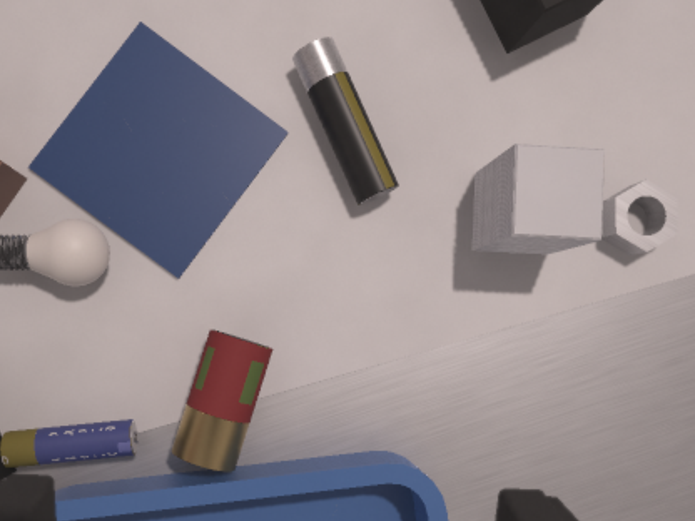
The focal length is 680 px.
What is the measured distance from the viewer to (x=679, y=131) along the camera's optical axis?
12.20 inches

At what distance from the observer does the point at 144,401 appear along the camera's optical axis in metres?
0.270

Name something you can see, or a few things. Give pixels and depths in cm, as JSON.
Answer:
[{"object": "bulb", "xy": [55, 252], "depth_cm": 24.7}, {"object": "block", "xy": [538, 199], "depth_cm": 24.9}, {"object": "battery", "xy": [221, 401], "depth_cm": 24.9}]

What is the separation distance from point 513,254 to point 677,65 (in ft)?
0.357

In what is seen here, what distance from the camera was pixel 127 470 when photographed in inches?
10.51

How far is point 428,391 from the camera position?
0.937 feet

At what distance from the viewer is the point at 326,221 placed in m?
0.287

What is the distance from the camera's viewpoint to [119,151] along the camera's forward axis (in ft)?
0.909

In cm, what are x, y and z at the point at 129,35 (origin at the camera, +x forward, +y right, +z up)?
(28.2, -9.0, 9.2)

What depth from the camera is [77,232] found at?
25.0 cm

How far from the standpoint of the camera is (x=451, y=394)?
0.287 m

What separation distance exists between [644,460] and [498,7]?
198 mm

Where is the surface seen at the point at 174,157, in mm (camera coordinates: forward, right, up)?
(280, -71, 42)
